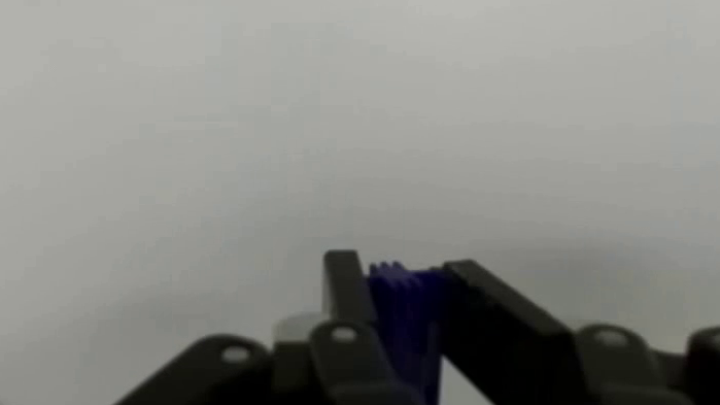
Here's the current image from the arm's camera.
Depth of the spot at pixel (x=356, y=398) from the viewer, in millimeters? Approximately 102 mm.
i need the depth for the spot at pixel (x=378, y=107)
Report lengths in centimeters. Approximately 23.7 cm.
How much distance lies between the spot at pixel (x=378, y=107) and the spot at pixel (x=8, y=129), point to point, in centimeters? Approximately 11.6 cm.
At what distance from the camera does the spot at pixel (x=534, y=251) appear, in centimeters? Approximately 24.5 cm.
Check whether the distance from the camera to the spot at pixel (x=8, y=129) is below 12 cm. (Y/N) N.
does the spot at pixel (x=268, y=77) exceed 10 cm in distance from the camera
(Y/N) Y.
